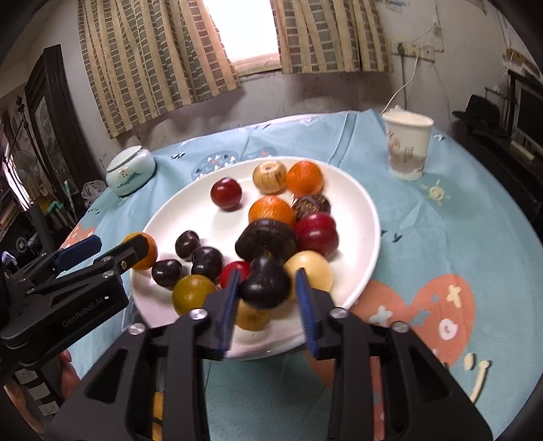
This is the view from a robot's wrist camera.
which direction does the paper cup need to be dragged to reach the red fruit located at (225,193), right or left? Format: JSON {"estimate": "left"}
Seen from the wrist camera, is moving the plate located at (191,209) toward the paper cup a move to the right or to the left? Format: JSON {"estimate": "right"}
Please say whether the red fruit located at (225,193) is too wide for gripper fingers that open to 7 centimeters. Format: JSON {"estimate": false}
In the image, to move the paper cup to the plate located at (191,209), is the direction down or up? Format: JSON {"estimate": "down"}
